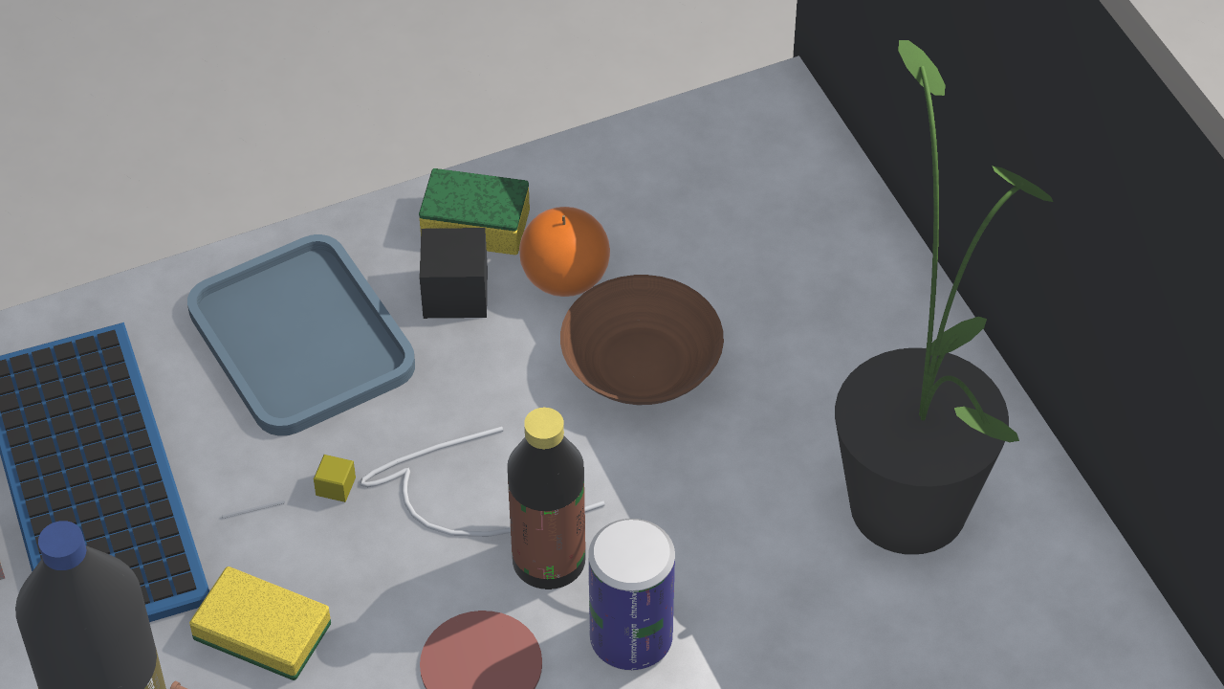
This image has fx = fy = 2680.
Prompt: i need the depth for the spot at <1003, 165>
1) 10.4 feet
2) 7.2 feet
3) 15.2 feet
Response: 2) 7.2 feet

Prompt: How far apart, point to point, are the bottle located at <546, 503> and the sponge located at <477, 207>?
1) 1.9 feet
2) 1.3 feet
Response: 2) 1.3 feet

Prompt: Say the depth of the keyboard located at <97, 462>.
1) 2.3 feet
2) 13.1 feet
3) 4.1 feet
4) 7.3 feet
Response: 4) 7.3 feet

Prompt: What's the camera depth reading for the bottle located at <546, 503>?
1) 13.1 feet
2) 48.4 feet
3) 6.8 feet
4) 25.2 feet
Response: 3) 6.8 feet

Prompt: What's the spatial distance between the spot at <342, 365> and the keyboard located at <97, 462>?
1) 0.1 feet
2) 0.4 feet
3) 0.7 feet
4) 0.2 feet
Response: 3) 0.7 feet

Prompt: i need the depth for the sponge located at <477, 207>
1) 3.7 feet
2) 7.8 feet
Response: 2) 7.8 feet

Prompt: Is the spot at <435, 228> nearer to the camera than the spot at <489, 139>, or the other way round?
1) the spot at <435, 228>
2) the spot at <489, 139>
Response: 1) the spot at <435, 228>

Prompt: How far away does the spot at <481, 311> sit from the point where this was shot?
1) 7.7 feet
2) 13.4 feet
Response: 1) 7.7 feet

